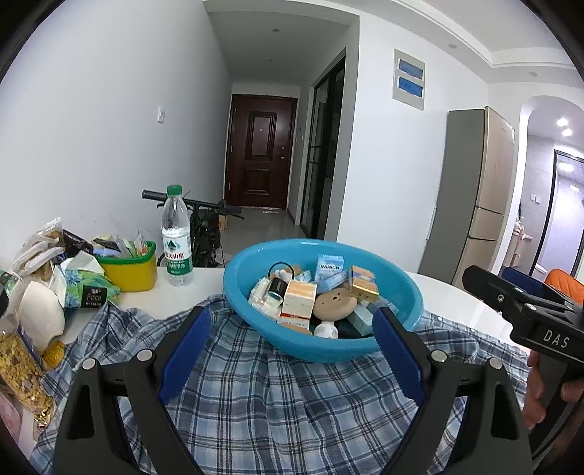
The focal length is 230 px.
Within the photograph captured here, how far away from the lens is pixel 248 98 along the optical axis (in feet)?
11.111

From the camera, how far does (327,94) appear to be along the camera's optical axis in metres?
2.189

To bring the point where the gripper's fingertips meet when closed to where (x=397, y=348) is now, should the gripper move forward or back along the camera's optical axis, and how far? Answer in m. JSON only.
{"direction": "back", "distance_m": 0.047}

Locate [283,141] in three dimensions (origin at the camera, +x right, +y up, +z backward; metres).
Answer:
(-0.160, 1.933, -3.821)

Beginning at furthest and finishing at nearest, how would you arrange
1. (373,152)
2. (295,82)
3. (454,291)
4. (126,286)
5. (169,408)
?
(295,82)
(373,152)
(454,291)
(126,286)
(169,408)

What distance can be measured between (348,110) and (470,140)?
103.8 centimetres

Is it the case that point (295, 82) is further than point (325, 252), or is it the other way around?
point (295, 82)

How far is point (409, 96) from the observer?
1.321 metres

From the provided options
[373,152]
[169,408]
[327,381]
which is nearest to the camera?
[169,408]

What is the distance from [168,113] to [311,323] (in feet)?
4.775

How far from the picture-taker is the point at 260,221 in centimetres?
348.6

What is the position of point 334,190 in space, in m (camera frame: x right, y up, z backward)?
(0.357, 0.463, -1.796)

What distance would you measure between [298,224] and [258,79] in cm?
271.3

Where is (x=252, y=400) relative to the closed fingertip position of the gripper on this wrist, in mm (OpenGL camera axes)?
(-48, -153, -94)

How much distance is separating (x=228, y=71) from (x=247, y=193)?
2.301 meters

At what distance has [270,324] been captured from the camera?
0.252 meters

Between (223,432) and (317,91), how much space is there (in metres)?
3.478

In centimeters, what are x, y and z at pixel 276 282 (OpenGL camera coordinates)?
(-2.7, -6.1, -38.4)

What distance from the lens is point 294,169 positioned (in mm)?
3767

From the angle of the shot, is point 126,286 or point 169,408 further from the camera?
point 126,286

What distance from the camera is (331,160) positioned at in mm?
2242

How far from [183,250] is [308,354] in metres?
0.321

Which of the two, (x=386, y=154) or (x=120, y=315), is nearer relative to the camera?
(x=120, y=315)

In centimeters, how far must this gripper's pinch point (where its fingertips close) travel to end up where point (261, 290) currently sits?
26.3

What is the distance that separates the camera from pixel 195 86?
142.5 cm

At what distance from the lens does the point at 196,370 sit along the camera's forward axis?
24.9 centimetres

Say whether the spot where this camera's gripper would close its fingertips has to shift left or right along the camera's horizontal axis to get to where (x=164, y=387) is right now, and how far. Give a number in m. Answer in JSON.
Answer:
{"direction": "left", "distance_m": 0.046}
